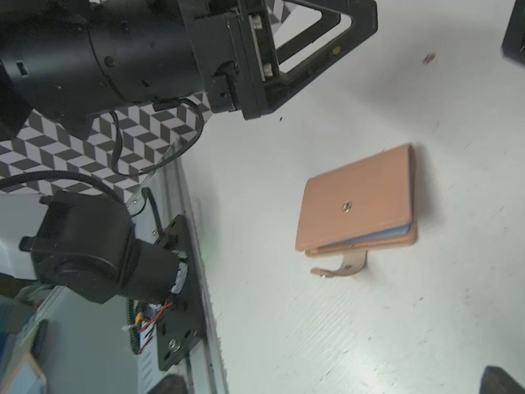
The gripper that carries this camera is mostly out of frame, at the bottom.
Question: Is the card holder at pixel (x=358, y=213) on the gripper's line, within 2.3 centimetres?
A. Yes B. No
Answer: B.

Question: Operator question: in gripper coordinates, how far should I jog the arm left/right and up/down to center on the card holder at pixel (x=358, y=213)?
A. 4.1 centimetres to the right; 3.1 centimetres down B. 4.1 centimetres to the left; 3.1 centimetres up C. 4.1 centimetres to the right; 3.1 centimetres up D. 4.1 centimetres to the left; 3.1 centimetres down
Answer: A.

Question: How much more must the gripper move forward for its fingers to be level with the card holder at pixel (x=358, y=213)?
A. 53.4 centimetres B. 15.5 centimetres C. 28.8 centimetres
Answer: B.

